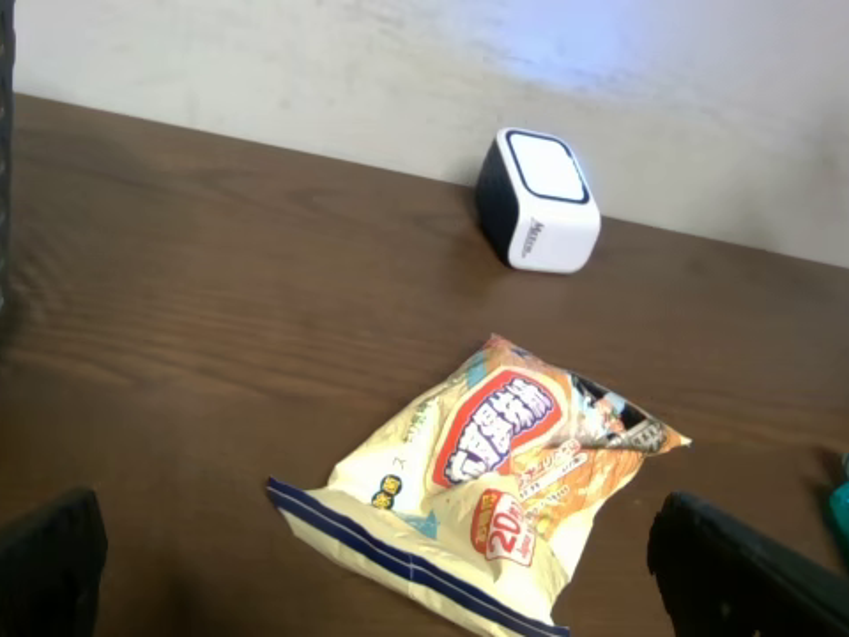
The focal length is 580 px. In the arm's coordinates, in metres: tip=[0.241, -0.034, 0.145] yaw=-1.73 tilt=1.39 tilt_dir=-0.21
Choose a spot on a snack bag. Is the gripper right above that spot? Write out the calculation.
Snack bag: pixel (450, 512)
Where the gripper would land: below the image
Offset right in the image ≈ 0.070 m
Offset up in the image ≈ 0.097 m
Image right, in the arm's axes = (cos(yaw), sin(yaw)) = (cos(-1.73), sin(-1.73)) = (-0.159, -0.987)
Image up, in the arm's axes = (-sin(yaw), cos(yaw)) = (0.987, -0.159)
Move = offset right × image right + offset up × image up = 0.070 × (-0.159, -0.987) + 0.097 × (0.987, -0.159) = (0.085, -0.085) m
Target = tip + move = (0.241, -0.034) + (0.085, -0.085) = (0.326, -0.119) m
Length of the move = √(0.085² + (-0.085)²) = 0.120 m
Lined up (within 0.02 m)? 0.120 ≥ 0.02, so no
